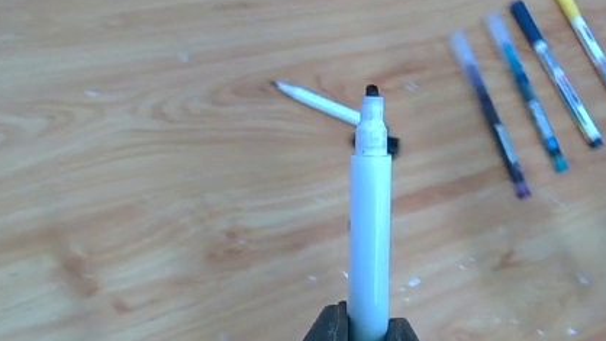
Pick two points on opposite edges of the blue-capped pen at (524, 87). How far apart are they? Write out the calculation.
Physical size ≈ 14.1 cm
Edges: (491, 15), (562, 169)
Apparent size = √((562 - 491)² + (169 - 15)²) = 170 px
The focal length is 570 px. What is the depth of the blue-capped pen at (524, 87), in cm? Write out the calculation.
Depth = focal length × physical size / apparent size = 570 × 14.1 / 170 = 47.3 cm
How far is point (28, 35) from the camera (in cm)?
35.6
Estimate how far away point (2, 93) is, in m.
0.342
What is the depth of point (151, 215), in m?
0.349
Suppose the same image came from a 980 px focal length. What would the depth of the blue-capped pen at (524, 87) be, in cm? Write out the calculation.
Depth = focal length × physical size / apparent size = 980 × 14.1 / 170 = 81.3 cm
